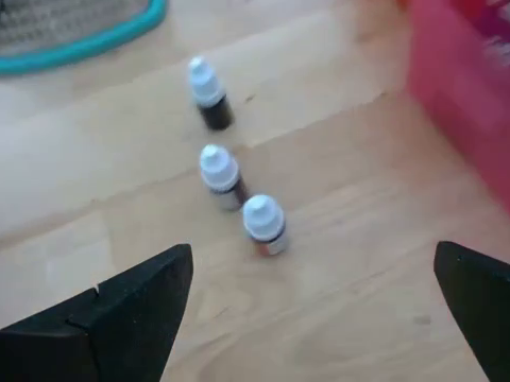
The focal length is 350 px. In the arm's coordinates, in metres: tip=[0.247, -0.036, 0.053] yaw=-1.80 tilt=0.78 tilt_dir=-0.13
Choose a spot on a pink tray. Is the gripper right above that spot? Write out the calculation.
Pink tray: at (500, 149)
Spot straight below the gripper: (314, 289)
Error right in the image: about 0.090 m
Error up in the image: about 0.058 m
Image right, in the arm's axes = (cos(yaw), sin(yaw)) = (cos(-1.80), sin(-1.80)) = (-0.227, -0.974)
Image up, in the arm's axes = (-sin(yaw), cos(yaw)) = (0.974, -0.227)
Move = error right * image right + error up * image up = 0.090 * (-0.227, -0.974) + 0.058 * (0.974, -0.227) = (0.036, -0.101) m
New position = tip + move = (0.247, -0.036) + (0.036, -0.101) = (0.283, -0.137) m
Distance to move = sqrt(0.036^2 + (-0.101)^2) = 0.107 m
Lined up (within 0.02 m)? 0.107 >= 0.02, so no
